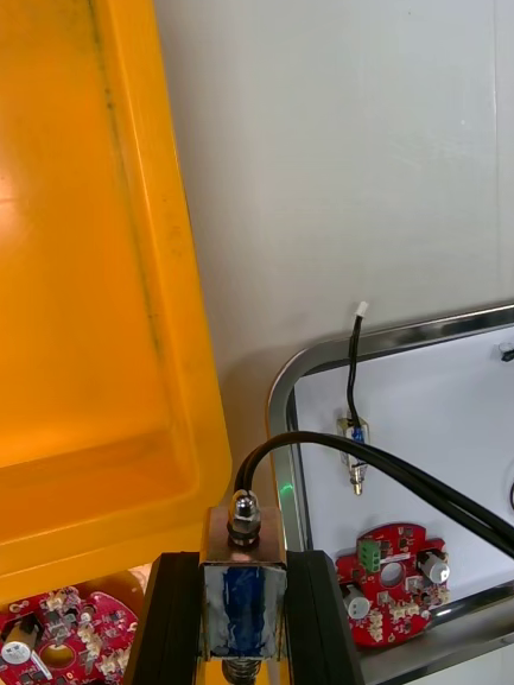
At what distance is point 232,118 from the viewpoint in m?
0.244

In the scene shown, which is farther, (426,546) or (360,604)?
(426,546)

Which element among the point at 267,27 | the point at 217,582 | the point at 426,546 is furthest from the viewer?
the point at 426,546

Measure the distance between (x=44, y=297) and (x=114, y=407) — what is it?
7.0 cm

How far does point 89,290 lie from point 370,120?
182mm

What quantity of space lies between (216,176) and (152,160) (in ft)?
0.255

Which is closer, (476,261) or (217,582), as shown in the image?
(217,582)

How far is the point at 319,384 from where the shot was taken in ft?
0.940

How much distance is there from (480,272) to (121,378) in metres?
0.234

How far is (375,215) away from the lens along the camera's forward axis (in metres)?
0.277

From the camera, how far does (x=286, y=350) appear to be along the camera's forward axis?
27.9 cm

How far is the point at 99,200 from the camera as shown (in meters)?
0.233

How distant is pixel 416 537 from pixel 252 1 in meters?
0.346

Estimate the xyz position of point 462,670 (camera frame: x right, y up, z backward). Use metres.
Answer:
(0.171, -0.272, -0.386)

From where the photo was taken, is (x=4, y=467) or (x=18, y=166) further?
(x=4, y=467)

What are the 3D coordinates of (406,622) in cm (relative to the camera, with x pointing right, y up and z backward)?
(10.8, -20.3, -33.6)

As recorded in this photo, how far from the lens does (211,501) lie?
213 millimetres

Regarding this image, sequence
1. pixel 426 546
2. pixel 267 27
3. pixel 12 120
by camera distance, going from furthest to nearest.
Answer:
pixel 426 546 > pixel 267 27 > pixel 12 120

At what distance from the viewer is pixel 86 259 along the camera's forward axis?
237 millimetres

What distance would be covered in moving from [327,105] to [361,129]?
2.4 centimetres

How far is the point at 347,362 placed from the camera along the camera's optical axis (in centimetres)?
28.0

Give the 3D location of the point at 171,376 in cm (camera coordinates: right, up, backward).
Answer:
(-4.2, -1.7, -22.7)

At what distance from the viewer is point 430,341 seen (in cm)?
29.0
